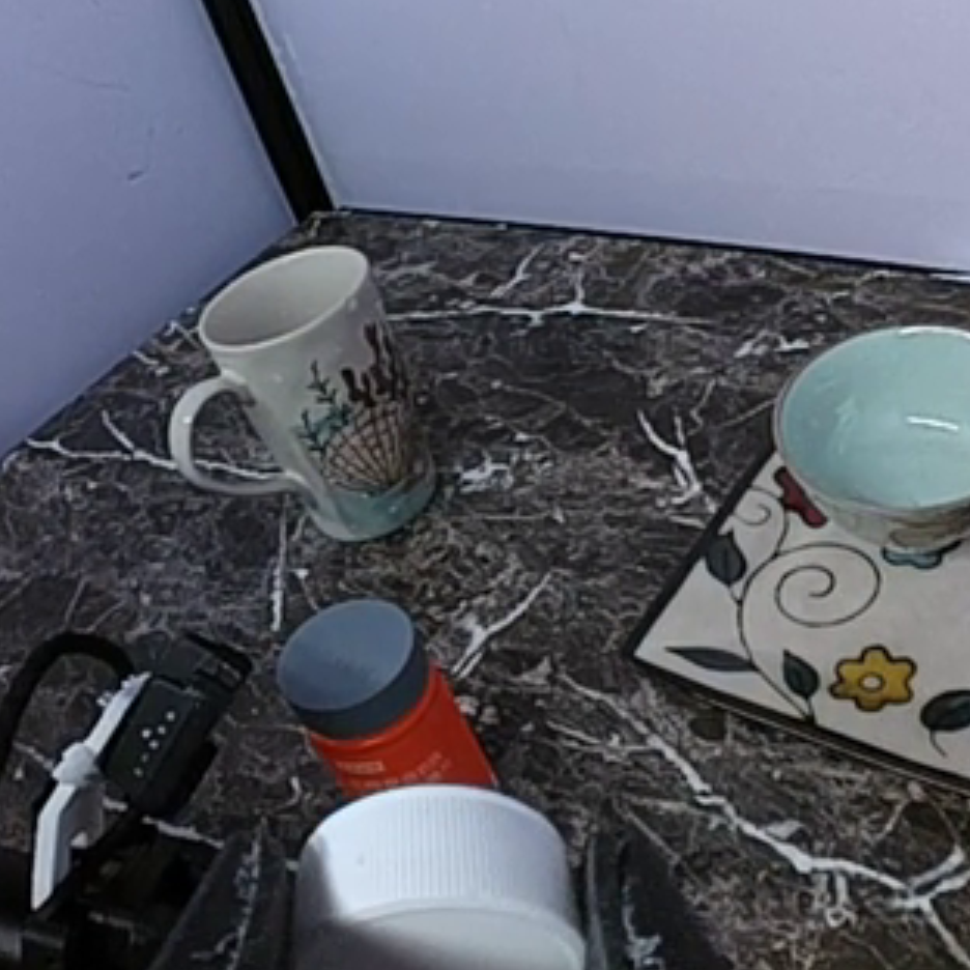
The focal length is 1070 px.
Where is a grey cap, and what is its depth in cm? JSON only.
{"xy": [352, 669], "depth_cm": 34.6}
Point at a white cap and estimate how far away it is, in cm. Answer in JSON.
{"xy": [436, 912], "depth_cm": 8.1}
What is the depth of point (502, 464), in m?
0.588
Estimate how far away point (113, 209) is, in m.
0.895
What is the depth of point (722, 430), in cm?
54.8
